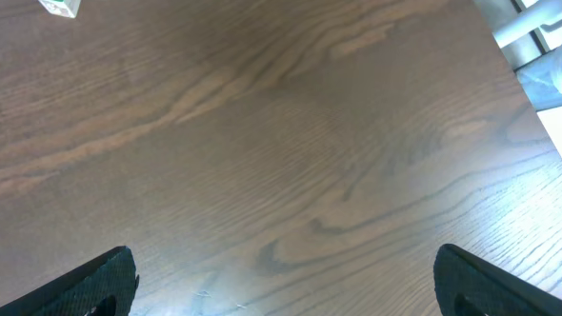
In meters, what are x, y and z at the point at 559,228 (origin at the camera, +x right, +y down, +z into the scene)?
(0.413, 0.105, 0.456)

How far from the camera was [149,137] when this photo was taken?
1.210 feet

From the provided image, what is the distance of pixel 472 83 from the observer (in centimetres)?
46.7

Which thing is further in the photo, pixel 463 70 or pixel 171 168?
pixel 463 70

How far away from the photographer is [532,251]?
0.442 metres

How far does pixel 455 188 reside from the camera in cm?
43.4

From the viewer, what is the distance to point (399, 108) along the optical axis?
43.7cm

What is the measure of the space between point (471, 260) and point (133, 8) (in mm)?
446

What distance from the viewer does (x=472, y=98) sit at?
1.519 feet

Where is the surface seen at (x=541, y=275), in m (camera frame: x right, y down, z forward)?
(0.371, 0.168, 0.438)

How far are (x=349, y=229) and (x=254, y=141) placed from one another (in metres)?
0.165

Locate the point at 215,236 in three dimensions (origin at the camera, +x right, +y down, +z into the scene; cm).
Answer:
(-7.7, 9.3, 36.6)

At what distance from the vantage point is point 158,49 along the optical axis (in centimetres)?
38.7

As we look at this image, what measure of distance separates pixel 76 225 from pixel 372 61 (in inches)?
16.88

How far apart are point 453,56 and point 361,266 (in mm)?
342

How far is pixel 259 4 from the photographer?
422mm

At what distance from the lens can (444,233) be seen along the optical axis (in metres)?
0.420

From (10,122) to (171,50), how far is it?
0.649ft

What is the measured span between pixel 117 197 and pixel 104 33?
20.3 cm

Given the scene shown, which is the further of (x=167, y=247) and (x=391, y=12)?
(x=391, y=12)

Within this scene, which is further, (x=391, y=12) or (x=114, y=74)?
(x=391, y=12)
